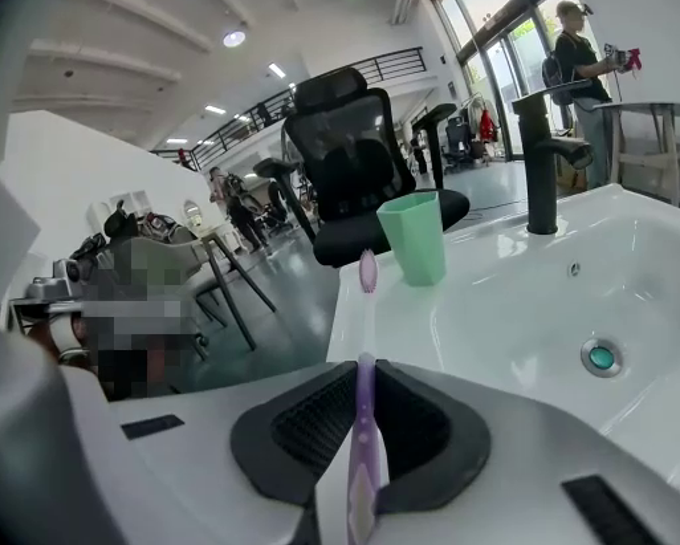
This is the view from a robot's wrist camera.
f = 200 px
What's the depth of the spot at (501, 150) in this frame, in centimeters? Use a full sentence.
The distance from the camera to the spot at (501, 150) is 272.9 centimeters.

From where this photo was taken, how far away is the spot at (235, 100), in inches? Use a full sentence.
Along the camera's viewing axis, the spot at (235, 100) is 150.2 inches out.

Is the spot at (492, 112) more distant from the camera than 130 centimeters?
Yes

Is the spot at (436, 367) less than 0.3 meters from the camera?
Yes

